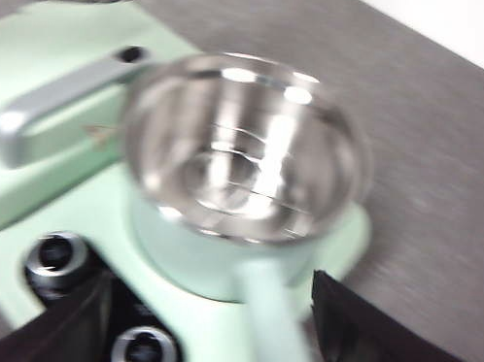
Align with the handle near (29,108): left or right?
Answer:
left
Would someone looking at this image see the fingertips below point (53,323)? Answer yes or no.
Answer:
no
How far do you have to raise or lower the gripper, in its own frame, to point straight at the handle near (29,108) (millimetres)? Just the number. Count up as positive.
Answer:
14
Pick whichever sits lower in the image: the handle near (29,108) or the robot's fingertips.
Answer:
the robot's fingertips
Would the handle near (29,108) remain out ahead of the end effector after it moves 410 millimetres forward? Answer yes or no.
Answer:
no
